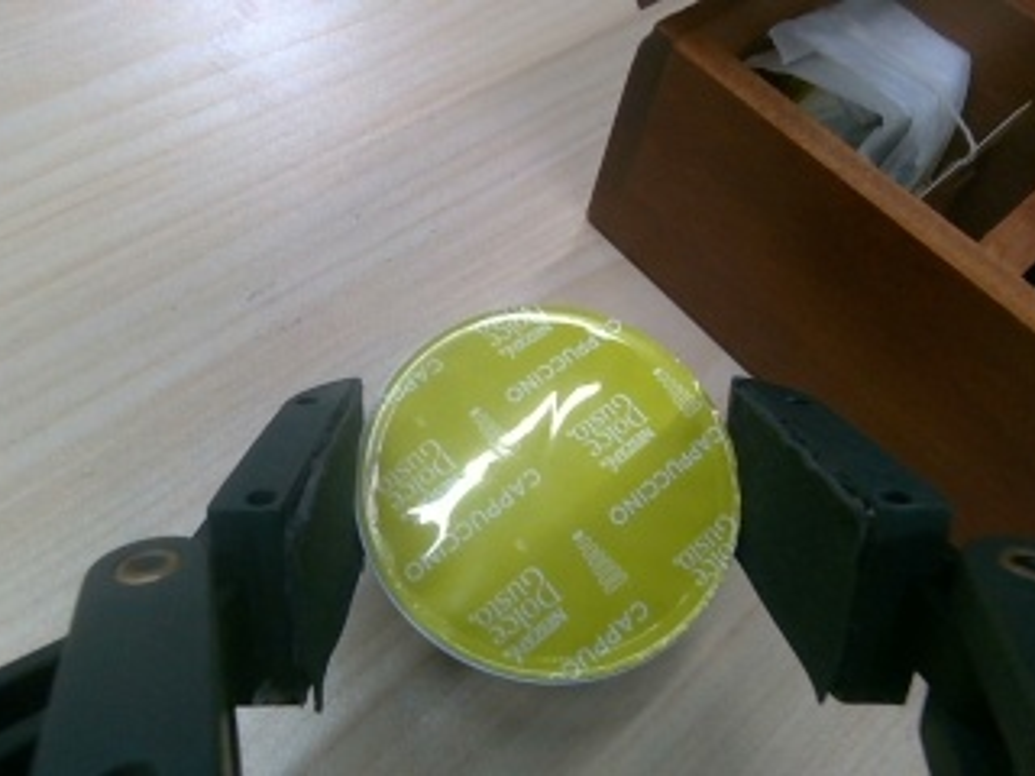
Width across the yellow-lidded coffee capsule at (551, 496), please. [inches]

Best guess: 1.7 inches.

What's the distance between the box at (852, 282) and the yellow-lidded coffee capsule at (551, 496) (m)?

They're about 0.072 metres apart.

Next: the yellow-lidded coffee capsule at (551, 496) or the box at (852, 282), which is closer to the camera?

Looks like the yellow-lidded coffee capsule.

